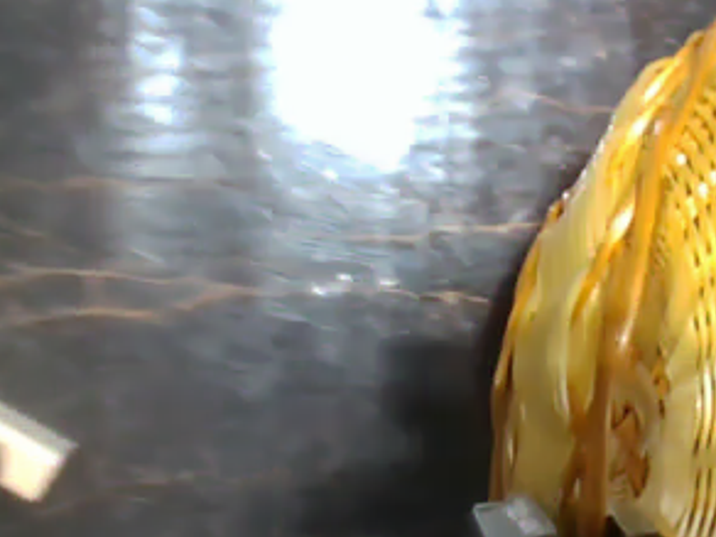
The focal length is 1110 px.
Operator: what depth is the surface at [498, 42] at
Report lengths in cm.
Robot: About 39.0 centimetres.
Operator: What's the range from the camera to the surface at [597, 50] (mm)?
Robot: The depth is 389 millimetres.
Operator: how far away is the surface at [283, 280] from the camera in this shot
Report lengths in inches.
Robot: 15.6 inches, roughly.
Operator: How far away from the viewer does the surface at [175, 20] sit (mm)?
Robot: Maybe 393 millimetres.
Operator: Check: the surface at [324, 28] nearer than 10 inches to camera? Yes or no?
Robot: No.
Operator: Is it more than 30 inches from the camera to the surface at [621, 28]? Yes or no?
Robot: No.
